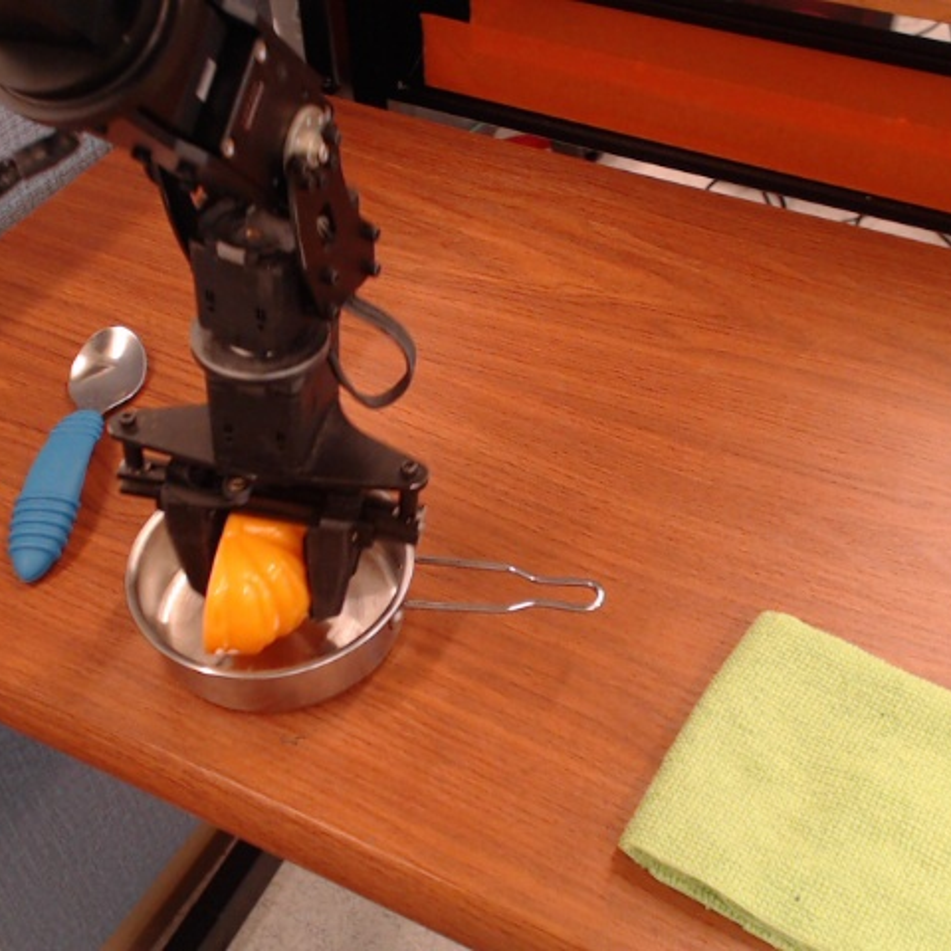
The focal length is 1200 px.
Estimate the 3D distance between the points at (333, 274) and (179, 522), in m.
0.108
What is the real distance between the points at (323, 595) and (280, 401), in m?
0.081
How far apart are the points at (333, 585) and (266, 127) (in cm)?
16.8
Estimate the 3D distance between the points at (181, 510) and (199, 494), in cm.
0.8
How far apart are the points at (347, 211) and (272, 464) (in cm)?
8.6
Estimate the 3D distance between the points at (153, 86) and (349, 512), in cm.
18.0
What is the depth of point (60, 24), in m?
0.204
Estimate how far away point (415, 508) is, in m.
0.388
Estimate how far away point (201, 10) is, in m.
0.226
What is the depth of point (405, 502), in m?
0.383
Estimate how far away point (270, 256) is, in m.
0.318
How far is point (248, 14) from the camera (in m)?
0.261
